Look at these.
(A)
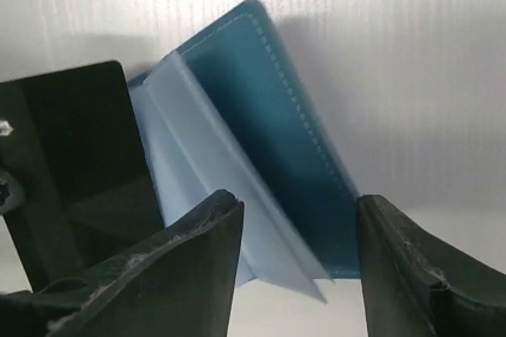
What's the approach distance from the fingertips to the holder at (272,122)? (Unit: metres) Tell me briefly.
Close to 0.028 meters.
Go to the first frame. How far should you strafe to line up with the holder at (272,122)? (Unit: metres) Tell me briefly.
Maybe 0.009 meters to the left.
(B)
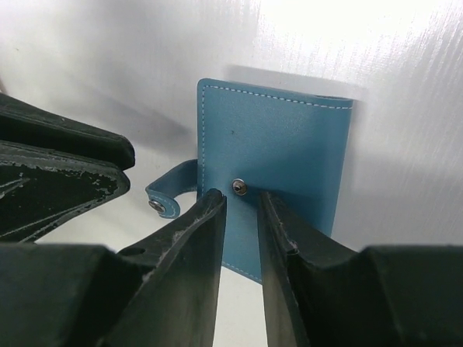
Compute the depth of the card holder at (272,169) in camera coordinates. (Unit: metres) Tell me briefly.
Looks like 0.148 meters.
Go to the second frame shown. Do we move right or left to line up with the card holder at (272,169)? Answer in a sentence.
The answer is right.
